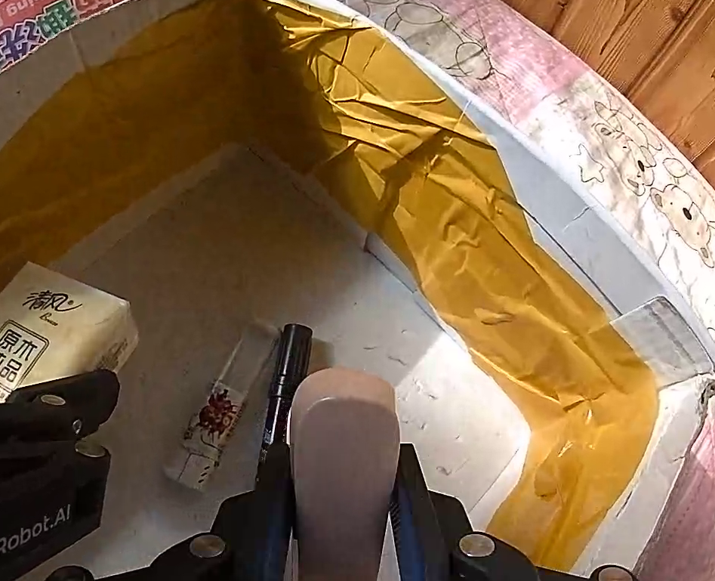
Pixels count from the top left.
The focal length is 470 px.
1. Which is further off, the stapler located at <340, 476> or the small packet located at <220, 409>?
I think the small packet.
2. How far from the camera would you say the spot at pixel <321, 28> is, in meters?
Somewhere near 0.146 m.
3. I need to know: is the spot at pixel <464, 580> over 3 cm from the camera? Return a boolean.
True
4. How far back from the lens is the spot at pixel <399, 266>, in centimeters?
It's about 22.3 cm away.
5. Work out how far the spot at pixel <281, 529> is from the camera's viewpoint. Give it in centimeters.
About 8.5 cm.
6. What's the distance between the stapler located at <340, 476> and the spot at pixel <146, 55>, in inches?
About 6.4 in, straight-line.
